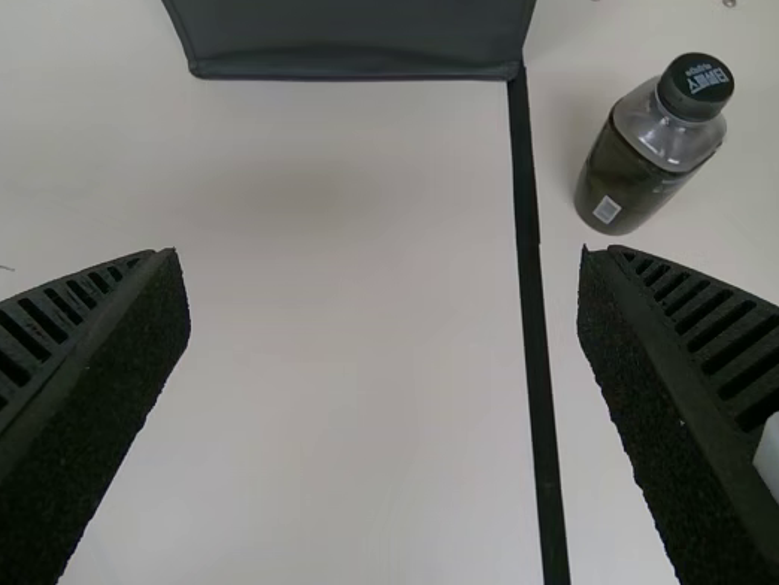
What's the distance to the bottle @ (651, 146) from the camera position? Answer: 0.368 metres
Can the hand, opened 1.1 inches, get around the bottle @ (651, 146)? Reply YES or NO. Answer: NO
